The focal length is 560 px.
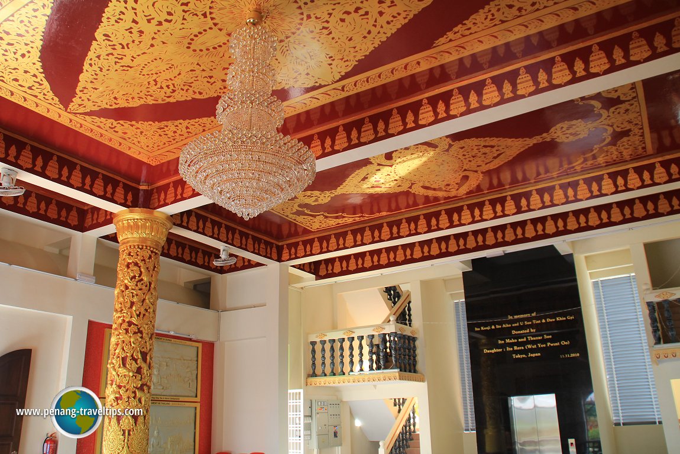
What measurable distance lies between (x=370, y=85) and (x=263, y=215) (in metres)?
3.79

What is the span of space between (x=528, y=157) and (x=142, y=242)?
4.90 meters

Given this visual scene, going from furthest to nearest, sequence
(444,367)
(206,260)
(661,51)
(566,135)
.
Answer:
(444,367) → (206,260) → (566,135) → (661,51)

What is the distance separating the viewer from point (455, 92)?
514cm

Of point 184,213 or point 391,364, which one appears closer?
point 184,213

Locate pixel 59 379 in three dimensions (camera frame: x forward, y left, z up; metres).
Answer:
(7.24, 3.61, -1.95)

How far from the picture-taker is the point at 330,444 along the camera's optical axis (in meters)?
12.0

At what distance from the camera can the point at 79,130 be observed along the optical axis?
19.6 feet

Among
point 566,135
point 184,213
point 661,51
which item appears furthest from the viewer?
point 184,213

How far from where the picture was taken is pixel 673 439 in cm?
909

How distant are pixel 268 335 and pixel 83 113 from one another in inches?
192

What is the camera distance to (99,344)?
25.5ft

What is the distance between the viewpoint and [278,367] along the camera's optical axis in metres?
9.01

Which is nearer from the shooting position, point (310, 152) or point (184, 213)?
point (310, 152)

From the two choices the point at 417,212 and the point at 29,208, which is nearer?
the point at 29,208

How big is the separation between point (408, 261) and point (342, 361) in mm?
3247

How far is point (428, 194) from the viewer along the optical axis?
8148 mm

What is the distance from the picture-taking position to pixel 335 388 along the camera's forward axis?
12828mm

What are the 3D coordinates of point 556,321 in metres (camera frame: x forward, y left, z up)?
(10.03, -3.86, -1.68)

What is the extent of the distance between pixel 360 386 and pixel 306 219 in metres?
5.33

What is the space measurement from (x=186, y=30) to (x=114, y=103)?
4.77ft

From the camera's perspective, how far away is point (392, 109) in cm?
548

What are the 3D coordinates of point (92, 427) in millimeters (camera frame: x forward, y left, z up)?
(7312, 3212, -2594)
